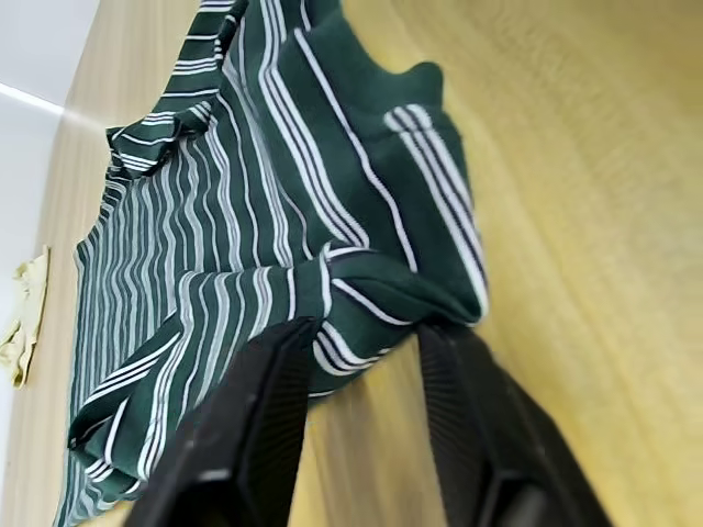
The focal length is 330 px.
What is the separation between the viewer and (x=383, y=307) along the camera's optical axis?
0.09 metres

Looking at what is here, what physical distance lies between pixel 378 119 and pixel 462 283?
6.6 centimetres

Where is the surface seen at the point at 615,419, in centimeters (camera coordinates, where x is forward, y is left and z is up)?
(7.7, -6.0, -3.1)

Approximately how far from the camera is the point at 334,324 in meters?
0.10

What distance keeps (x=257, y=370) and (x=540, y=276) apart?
0.07 metres

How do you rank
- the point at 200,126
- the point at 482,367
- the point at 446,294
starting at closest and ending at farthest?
the point at 482,367 → the point at 446,294 → the point at 200,126

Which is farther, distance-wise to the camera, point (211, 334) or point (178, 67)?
point (178, 67)

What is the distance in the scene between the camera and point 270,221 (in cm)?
15.1

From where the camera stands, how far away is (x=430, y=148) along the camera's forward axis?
105 millimetres

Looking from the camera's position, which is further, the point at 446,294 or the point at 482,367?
the point at 446,294

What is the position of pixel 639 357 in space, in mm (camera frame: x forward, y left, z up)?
(75, -64, -16)

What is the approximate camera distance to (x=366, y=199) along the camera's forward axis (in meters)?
0.11

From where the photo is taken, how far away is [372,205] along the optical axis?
111 mm

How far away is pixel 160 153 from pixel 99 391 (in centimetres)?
17.1

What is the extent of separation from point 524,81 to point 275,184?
0.336 ft

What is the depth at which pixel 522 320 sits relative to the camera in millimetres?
89

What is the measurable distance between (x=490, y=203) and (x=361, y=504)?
108 mm

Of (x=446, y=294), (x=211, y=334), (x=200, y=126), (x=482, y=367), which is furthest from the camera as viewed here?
(x=200, y=126)

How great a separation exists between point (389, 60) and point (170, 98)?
19.7 centimetres

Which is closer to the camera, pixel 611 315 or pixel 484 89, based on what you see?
pixel 611 315

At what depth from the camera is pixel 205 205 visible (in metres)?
0.20

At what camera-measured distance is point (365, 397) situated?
0.389ft

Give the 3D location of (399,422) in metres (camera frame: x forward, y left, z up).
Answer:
(0.109, -0.014, -0.045)
